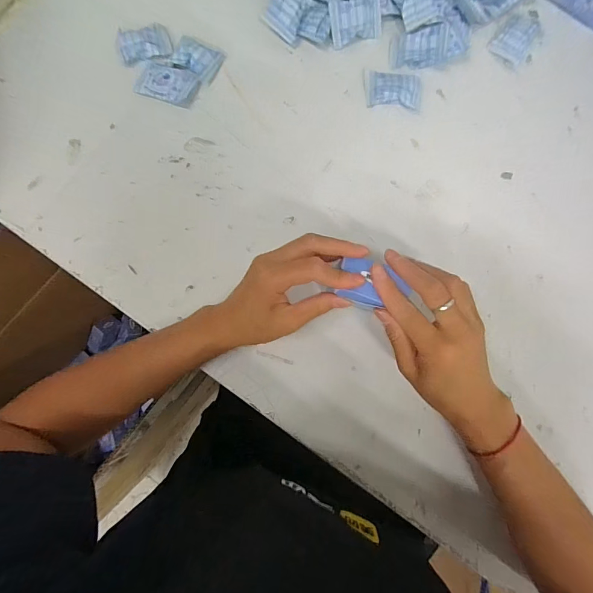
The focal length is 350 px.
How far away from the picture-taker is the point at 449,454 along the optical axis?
361 mm

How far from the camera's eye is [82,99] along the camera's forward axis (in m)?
0.39

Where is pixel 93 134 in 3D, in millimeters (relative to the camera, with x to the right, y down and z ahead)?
(-225, -179, 391)

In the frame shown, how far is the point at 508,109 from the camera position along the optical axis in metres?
0.41

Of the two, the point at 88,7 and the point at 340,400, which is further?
the point at 88,7

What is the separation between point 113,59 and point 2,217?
0.699 feet

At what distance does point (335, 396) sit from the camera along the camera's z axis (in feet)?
1.20

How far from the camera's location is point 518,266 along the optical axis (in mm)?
392

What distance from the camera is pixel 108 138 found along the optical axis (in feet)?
1.28

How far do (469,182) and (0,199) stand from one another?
516mm

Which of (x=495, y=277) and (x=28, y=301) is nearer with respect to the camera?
(x=495, y=277)

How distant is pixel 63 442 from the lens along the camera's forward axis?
1.155 ft

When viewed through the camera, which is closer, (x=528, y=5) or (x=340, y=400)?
(x=340, y=400)

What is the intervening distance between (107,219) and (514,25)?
0.52m

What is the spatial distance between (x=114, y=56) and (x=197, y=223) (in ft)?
0.71

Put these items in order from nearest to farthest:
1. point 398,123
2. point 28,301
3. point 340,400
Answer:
point 340,400 → point 398,123 → point 28,301

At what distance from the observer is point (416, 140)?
40.3cm

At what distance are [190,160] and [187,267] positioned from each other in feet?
0.40

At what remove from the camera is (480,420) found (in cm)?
28.5

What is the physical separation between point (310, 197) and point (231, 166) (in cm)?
9.4

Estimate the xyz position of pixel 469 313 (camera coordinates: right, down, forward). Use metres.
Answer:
(0.137, 0.014, 0.279)

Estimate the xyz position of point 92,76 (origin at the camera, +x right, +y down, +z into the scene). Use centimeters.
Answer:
(-22.9, -24.6, 39.5)

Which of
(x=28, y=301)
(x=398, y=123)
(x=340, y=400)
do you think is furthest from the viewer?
(x=28, y=301)
